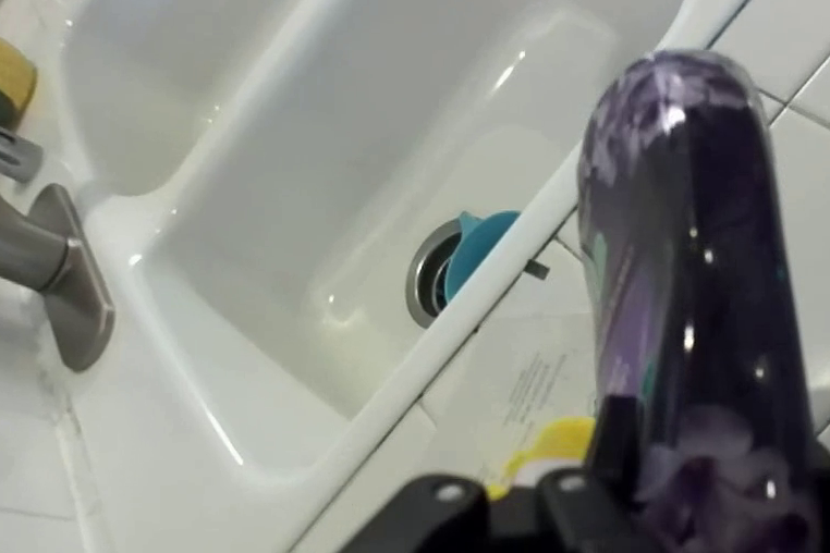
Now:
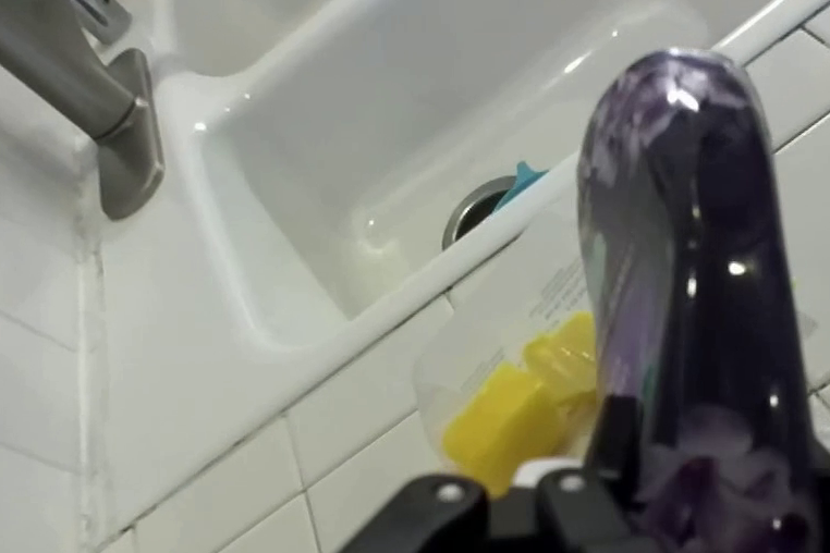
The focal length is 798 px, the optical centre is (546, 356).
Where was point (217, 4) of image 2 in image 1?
[123, 109]
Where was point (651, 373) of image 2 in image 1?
moved
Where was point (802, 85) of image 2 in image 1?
hidden
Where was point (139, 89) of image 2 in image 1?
[68, 228]
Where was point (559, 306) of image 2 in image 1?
[530, 407]
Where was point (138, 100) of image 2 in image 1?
[70, 241]
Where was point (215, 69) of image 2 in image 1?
[139, 185]
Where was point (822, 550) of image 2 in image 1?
on the gripper
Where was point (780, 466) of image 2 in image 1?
on the gripper
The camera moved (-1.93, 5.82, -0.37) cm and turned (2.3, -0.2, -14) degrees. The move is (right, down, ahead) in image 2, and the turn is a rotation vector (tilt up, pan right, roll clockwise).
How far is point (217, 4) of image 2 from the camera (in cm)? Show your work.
Match in image 1: (123, 109)
Lens distortion: small
Without the rotation = (123, 109) rotated by (-2.3, 0.2, 14) degrees = (200, 51)
Shift in y = 51 − 4 = 47 px
Pixels from centre = 51 − 356 = -305 px
Depth = (focal length × move down − pixels from centre × move ahead) ÷ shift = (798 × 5.82 − (-305) × (-0.37)) ÷ 47 = (4644.36 − 112.85) ÷ 47 = 4531.51 ÷ 47 = 96.4 cm
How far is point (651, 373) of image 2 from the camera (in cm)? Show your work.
Match in image 1: it moved, so can't triangulate
Estimated depth ≈ 14.5 cm
